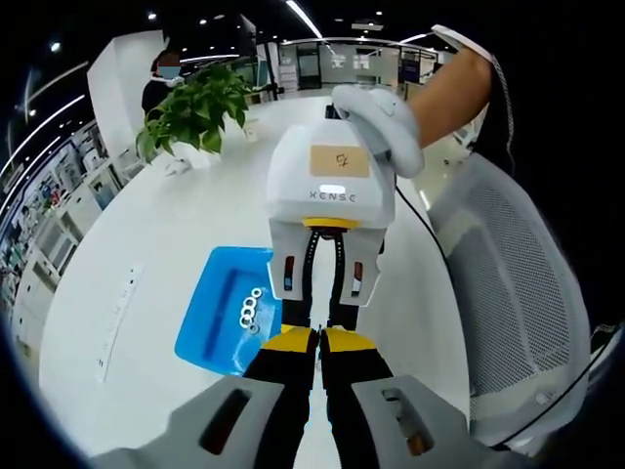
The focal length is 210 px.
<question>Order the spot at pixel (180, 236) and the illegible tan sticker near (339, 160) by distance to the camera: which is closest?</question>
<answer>The nearer one is the illegible tan sticker near (339, 160).</answer>
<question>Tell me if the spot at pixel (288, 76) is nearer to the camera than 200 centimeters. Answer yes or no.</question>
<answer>No.</answer>
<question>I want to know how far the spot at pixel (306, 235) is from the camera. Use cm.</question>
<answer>15.2 centimeters or so.</answer>
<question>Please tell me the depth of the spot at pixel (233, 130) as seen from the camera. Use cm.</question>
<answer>Looks like 88.5 centimeters.</answer>
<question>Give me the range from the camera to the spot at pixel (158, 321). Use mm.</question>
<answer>Depth: 242 millimeters.</answer>
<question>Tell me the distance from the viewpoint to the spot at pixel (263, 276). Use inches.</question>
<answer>The spot at pixel (263, 276) sits about 11.8 inches away.</answer>
